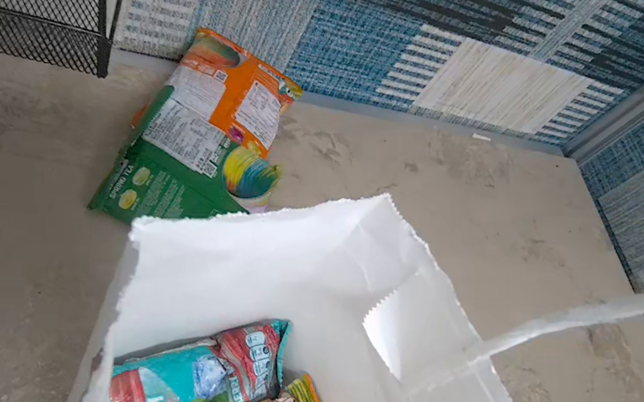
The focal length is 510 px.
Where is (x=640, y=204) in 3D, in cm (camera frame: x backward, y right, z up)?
(-87.1, 49.1, -1.3)

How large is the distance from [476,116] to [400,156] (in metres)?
0.203

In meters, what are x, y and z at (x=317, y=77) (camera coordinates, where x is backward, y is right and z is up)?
(-0.691, -0.012, 0.143)

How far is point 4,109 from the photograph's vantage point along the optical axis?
44.5 cm

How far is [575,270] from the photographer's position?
2.505ft

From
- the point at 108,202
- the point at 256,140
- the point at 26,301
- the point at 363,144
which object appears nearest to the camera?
the point at 26,301

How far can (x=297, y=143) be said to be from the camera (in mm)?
613

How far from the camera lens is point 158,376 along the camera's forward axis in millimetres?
263

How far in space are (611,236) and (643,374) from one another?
243mm

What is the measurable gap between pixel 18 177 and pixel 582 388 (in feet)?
2.182

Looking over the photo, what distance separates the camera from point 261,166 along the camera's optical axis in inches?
19.94

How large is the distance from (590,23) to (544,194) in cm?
22.1

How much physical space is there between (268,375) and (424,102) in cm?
56.6

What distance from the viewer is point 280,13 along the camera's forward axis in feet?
1.979

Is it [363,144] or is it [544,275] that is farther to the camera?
[544,275]

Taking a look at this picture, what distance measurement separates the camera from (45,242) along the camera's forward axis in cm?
40.0

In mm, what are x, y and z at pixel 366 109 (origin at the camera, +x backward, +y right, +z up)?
(-709, 52, 108)

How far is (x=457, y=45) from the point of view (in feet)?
2.338

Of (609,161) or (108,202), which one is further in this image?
(609,161)

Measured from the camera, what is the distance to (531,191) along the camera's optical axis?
0.813 metres

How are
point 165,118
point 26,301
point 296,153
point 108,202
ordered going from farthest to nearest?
point 296,153
point 165,118
point 108,202
point 26,301

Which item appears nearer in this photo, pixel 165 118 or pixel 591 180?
pixel 165 118

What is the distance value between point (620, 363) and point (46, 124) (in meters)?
0.746
